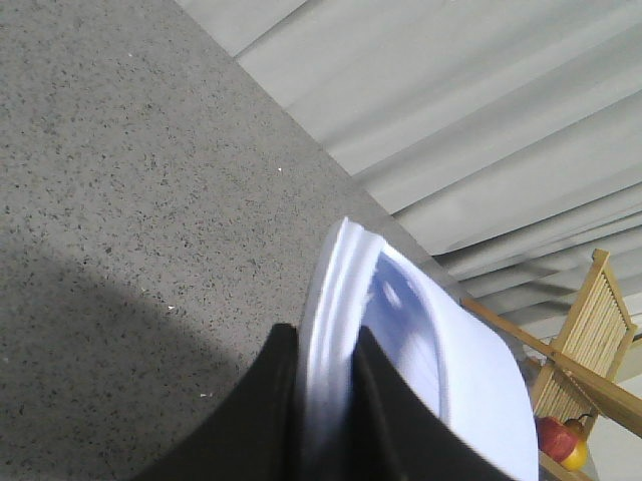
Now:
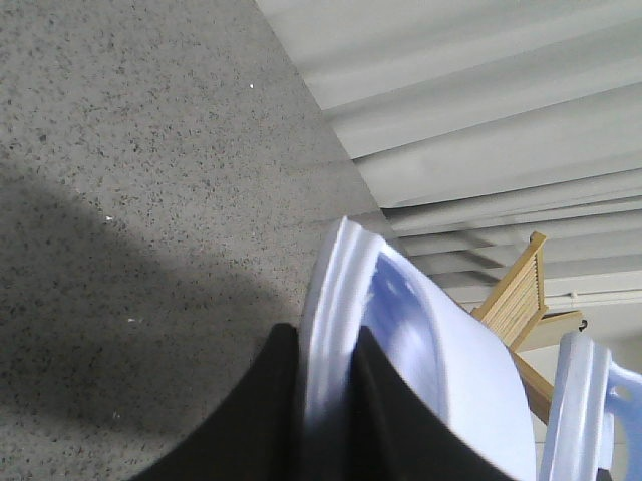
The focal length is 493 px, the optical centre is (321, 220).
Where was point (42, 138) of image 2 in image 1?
[108, 250]
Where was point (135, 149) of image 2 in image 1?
[186, 245]
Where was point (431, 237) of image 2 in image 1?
[492, 275]
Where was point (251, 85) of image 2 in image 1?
[279, 169]
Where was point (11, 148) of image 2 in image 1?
[85, 263]
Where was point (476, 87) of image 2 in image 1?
[492, 124]
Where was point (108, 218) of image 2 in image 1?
[171, 308]
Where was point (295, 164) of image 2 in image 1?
hidden
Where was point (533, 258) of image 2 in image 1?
[601, 276]
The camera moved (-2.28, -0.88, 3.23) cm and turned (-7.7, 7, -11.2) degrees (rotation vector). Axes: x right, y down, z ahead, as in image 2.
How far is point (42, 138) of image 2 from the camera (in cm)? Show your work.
Match in image 1: (108, 250)
Lens distortion: small
With the camera's turn undone = (108, 250) rotated by (7.7, -7, 11.2) degrees = (35, 133)
Disparity in x = 35 - 42 = -7 px, too small to triangulate
Depth: about 25.8 cm
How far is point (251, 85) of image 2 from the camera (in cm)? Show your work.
Match in image 1: (279, 169)
Lens distortion: small
With the camera's turn undone = (279, 169) rotated by (7.7, -7, 11.2) degrees = (234, 86)
Disparity in x = 234 - 251 = -17 px
Pixels from centre = 234 - 321 = -87 px
Depth = (focal length * move right - pixels from centre * move ahead) / disparity = (493 * (-2.28) - (-87) * 3.23) / (-17) = (-1124.04 - (-281.01)) / (-17) = -843.03 / (-17) = 49.6 cm
